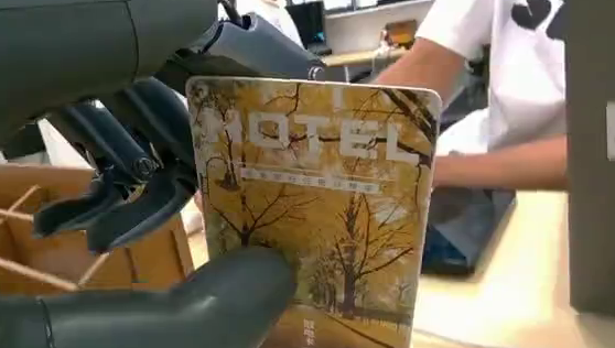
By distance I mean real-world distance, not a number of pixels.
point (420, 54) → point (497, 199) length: 11.0 in
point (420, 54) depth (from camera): 25.1 in
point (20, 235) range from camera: 9.0 in
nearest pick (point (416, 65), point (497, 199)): point (497, 199)
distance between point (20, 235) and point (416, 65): 20.8 in
